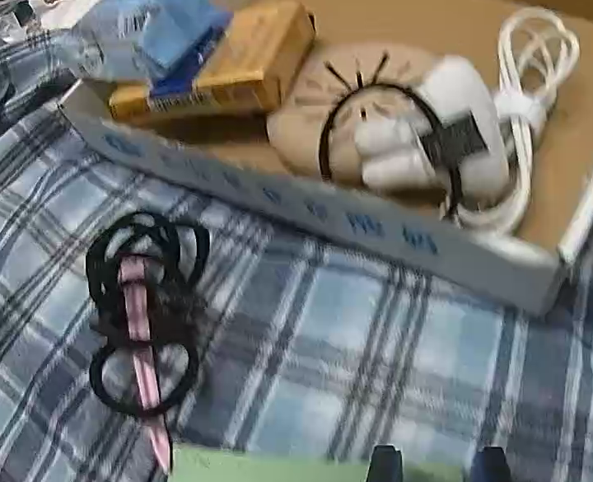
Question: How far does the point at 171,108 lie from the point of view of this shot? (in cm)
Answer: Roughly 21.7 centimetres.

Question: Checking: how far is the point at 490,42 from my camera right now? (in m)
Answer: Roughly 0.228 metres.

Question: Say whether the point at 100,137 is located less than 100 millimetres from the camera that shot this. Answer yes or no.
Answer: No.

